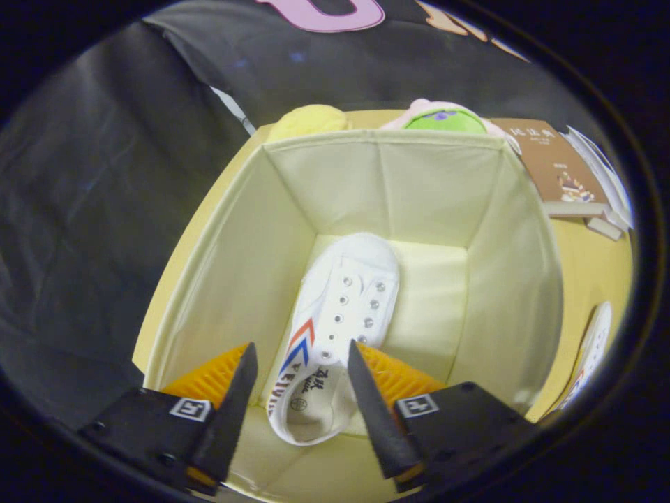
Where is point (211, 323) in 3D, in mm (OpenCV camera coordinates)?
(-87, 59, 139)

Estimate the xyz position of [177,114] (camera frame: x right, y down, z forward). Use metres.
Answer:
(-0.446, -0.485, 0.441)

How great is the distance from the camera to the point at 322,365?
164mm

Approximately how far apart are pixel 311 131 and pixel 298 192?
0.598 feet

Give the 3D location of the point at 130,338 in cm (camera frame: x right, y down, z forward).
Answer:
(-59.9, 29.7, 42.9)

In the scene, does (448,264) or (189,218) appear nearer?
(448,264)

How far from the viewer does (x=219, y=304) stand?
14.6cm

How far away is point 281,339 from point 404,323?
138 mm

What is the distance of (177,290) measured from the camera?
4.52 inches

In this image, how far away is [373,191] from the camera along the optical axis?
19.5cm

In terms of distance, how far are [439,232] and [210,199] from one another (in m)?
0.492

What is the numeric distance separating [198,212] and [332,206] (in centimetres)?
40.8

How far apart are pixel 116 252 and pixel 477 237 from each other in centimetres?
73.2

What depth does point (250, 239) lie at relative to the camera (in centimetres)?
17.4

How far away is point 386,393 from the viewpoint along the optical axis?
0.079 m

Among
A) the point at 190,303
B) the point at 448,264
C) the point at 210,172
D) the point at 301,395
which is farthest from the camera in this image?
the point at 210,172

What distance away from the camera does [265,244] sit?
0.193 m

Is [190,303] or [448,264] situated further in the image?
[448,264]

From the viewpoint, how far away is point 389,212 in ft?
0.719

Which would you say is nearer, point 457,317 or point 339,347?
point 339,347

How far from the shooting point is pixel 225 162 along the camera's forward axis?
664mm

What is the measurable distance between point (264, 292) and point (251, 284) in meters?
0.022

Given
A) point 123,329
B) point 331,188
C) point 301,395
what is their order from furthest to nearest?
1. point 123,329
2. point 331,188
3. point 301,395
